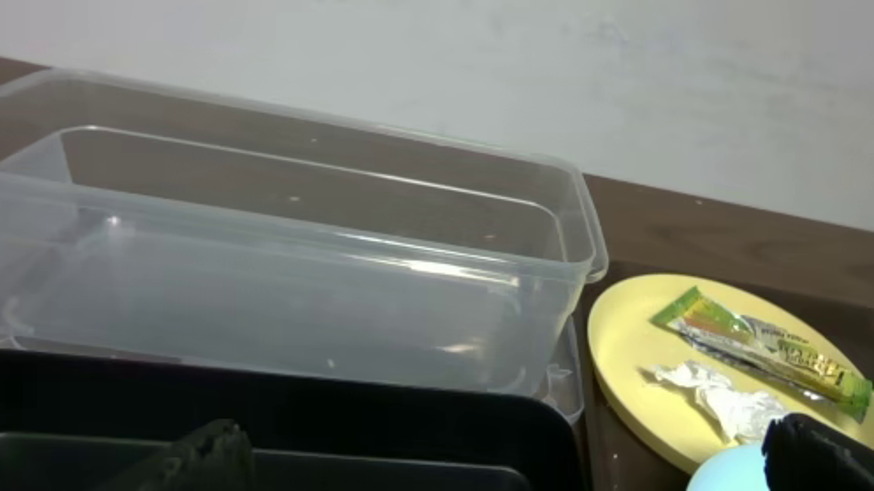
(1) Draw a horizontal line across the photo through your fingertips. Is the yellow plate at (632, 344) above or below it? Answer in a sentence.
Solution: In the photo, the yellow plate at (632, 344) is above the fingertips.
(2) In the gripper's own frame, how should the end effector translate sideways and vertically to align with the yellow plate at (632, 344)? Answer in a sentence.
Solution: The in-plane displacement from the gripper axis to the yellow plate at (632, 344) amounts to 84 mm right and 153 mm down.
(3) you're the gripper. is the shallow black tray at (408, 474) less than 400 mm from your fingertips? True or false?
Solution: True
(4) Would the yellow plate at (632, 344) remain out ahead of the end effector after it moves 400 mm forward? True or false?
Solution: False
